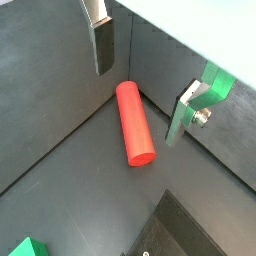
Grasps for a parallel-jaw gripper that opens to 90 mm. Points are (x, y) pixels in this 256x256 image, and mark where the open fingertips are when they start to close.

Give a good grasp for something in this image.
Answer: [[116, 127], [149, 119]]

